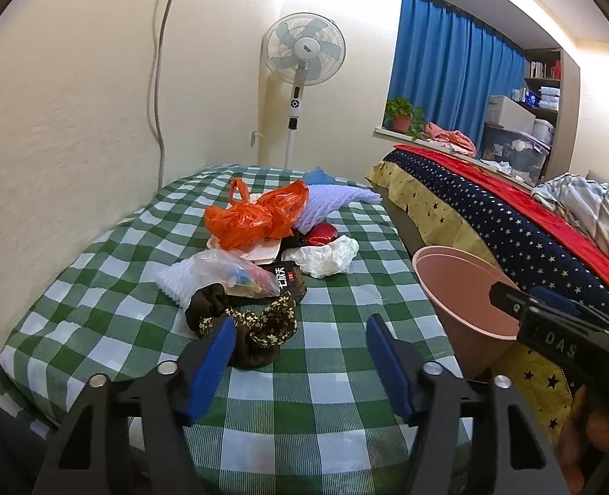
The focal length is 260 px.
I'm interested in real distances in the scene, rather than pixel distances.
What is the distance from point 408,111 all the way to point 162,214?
1900 millimetres

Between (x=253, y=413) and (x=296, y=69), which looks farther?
(x=296, y=69)

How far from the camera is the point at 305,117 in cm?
149.1

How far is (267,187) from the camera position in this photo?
1.919 ft

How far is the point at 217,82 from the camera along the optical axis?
62.0 centimetres

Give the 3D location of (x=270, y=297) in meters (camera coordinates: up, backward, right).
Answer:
(-0.051, -0.257, -0.035)

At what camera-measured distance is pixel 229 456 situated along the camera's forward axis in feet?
0.361

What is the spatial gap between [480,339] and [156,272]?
1.309 feet

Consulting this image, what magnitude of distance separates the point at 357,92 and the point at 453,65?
1362 millimetres

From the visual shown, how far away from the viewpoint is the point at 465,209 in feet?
1.790

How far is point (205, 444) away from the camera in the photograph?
0.113m

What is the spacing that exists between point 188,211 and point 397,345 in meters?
0.390

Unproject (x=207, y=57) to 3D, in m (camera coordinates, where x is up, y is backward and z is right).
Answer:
(0.494, -0.492, -0.249)

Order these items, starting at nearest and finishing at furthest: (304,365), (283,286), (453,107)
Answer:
(304,365) < (283,286) < (453,107)

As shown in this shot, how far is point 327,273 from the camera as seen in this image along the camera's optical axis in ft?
0.988

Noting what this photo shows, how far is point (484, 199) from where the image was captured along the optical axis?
488 millimetres

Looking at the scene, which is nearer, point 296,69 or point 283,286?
point 283,286
